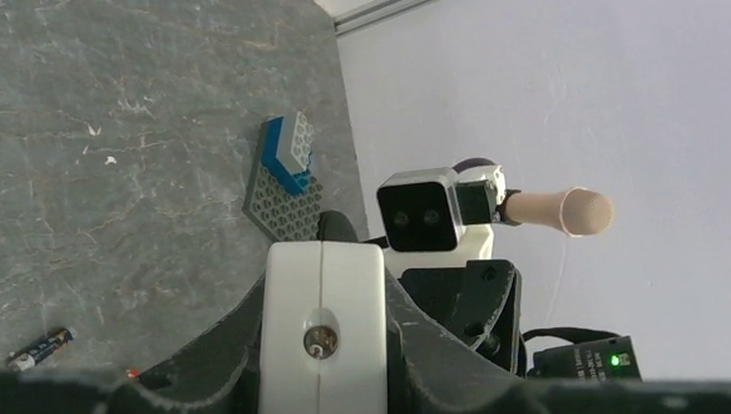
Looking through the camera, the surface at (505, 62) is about 0.861 metres away.
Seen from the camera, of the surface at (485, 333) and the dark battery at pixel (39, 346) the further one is the dark battery at pixel (39, 346).
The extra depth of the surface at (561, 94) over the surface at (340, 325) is 0.738 metres.
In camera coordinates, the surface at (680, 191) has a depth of 0.748 metres.
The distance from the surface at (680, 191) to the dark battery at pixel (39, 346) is 0.765 metres.
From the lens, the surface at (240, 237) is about 0.523 metres away.
